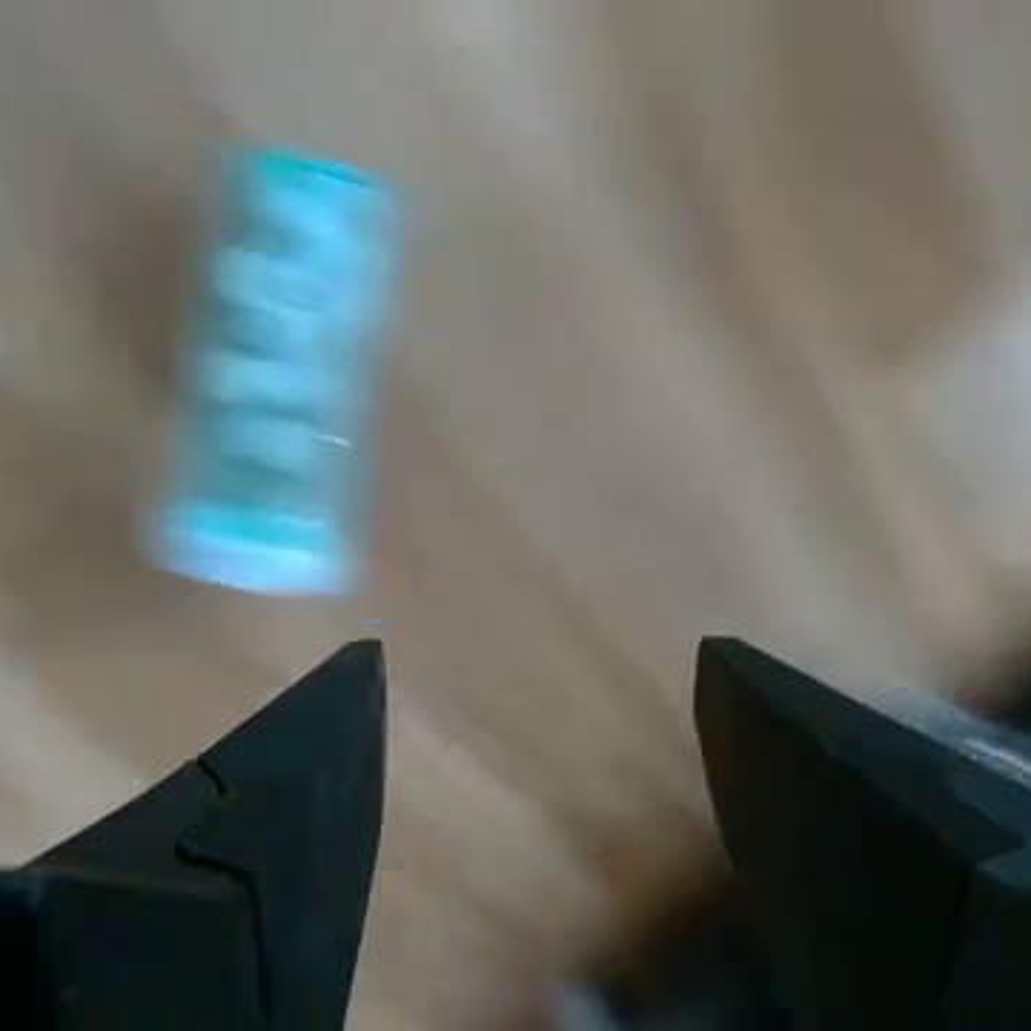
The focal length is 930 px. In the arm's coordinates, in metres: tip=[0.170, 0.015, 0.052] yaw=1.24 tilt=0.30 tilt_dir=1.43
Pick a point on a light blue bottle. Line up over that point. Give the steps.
Light blue bottle: at (256, 534)
Spot straight below the gripper: (417, 509)
Offset right in the picture ≈ -0.030 m
Offset up in the picture ≈ 0.000 m
Picture right, in the arm's axes = (cos(yaw), sin(yaw)) = (cos(1.24), sin(1.24)) = (0.325, 0.946)
Picture up, in the arm's axes = (-sin(yaw), cos(yaw)) = (-0.946, 0.325)
Move = offset right × picture right + offset up × picture up = -0.030 × (0.325, 0.946) + 0.000 × (-0.946, 0.325) = (-0.010, -0.028) m
New position = tip + move = (0.170, 0.015) + (-0.010, -0.028) = (0.160, -0.013) m
Length of the move = √((-0.010)² + (-0.028)²) = 0.030 m
Lined up already (within 0.02 m)? 0.030 ≥ 0.02, so no
